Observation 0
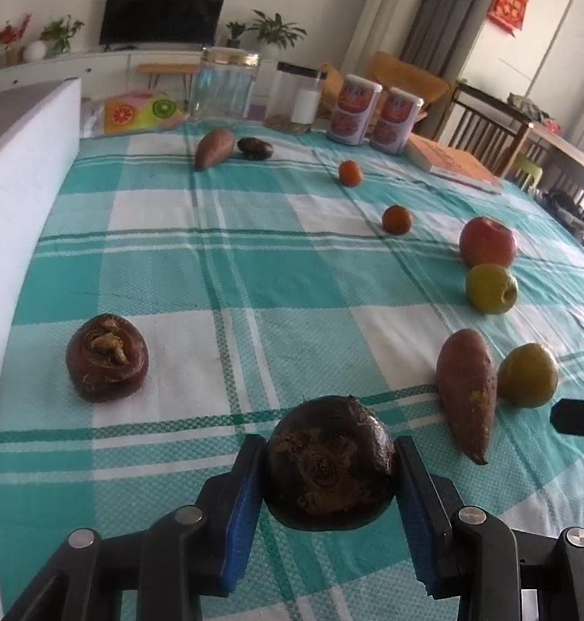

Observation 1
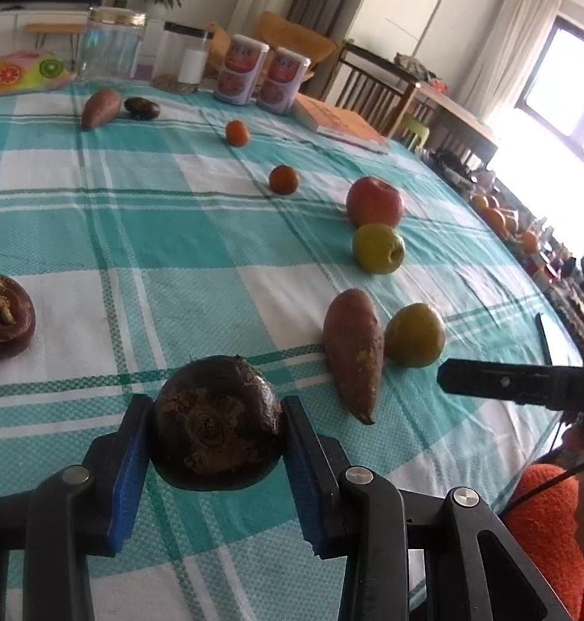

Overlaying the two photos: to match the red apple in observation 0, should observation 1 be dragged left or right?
right
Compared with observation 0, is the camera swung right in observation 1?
yes
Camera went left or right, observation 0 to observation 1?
right
